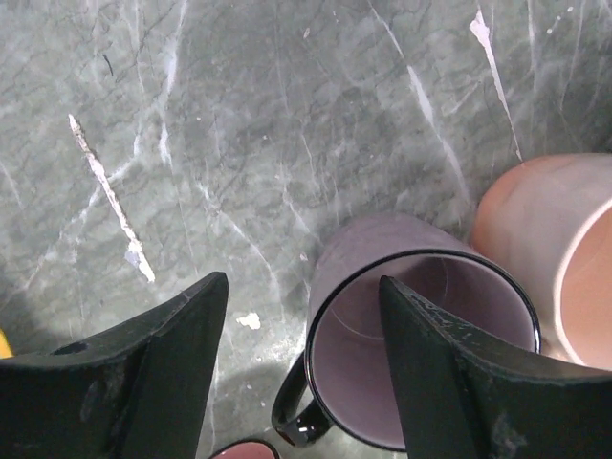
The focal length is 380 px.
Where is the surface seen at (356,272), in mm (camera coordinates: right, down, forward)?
(18, 14, 133)

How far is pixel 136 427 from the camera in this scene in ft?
0.249

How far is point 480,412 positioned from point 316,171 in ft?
0.520

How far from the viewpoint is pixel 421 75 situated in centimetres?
19.6

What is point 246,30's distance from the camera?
0.193 m

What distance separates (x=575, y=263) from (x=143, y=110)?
25.8 cm

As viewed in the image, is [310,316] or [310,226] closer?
[310,316]

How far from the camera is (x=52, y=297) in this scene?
235 mm

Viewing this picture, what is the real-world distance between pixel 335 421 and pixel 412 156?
139 mm

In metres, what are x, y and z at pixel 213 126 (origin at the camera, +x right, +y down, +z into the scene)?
(-0.050, -0.058, 0.206)

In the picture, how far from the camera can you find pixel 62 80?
7.95 inches

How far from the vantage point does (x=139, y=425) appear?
7.7 cm

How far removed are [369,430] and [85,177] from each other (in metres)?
0.201

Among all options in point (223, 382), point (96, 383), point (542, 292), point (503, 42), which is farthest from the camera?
point (223, 382)

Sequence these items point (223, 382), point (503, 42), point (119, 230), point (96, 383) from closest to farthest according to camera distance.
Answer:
point (96, 383)
point (503, 42)
point (119, 230)
point (223, 382)

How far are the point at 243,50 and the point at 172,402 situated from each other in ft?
0.563

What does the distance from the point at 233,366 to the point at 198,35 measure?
197 millimetres

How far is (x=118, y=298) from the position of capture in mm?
234

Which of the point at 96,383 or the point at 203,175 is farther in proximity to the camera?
the point at 203,175

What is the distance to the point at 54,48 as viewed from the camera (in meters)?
0.198

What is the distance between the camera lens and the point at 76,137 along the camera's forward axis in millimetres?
209

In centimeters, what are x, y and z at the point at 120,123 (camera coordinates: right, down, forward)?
(-10.2, -6.0, 20.7)

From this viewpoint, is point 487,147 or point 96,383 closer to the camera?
point 96,383
